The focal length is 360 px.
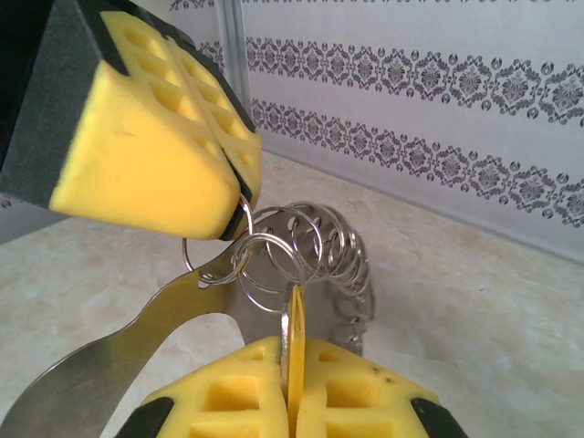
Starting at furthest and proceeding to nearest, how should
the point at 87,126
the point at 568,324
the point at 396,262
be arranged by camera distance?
the point at 396,262, the point at 568,324, the point at 87,126

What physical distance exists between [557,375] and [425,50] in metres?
0.45

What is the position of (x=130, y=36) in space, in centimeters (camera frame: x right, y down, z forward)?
(-4.2, -4.9, 9.2)

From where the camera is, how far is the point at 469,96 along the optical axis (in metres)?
0.52

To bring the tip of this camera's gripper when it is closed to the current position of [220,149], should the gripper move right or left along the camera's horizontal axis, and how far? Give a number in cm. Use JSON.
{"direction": "left", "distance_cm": 1.8}

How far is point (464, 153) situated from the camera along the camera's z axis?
1.837 feet

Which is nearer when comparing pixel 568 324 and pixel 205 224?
pixel 205 224

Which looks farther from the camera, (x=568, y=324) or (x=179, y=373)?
(x=568, y=324)

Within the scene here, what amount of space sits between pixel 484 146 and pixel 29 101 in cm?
57.4

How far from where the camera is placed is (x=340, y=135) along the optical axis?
2.348 ft

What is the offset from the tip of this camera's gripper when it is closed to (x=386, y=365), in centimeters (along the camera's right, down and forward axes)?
(9.7, 11.2, 27.6)

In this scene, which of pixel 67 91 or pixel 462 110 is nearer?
pixel 67 91

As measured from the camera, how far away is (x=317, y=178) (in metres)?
0.72

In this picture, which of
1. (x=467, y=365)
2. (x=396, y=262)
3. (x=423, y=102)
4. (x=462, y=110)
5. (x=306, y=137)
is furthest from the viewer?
(x=306, y=137)

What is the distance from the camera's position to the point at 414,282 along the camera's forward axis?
46.7 centimetres

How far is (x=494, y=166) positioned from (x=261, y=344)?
558mm

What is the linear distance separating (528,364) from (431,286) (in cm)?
13.2

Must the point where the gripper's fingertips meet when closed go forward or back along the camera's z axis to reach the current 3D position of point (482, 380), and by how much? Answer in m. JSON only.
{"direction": "forward", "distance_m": 0.257}

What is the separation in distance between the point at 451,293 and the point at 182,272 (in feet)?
1.17

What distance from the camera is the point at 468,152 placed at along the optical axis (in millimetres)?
554

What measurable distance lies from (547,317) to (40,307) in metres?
0.62

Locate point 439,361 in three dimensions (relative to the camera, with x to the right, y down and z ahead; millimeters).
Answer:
(153, 144, 370)

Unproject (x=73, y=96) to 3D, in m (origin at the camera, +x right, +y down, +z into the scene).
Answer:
(-0.047, -0.027, 0.076)

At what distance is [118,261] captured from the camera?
53.1cm

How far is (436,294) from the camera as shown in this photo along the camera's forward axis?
1.467ft

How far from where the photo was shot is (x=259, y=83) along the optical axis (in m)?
0.82

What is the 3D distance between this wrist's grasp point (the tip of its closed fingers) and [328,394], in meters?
0.02
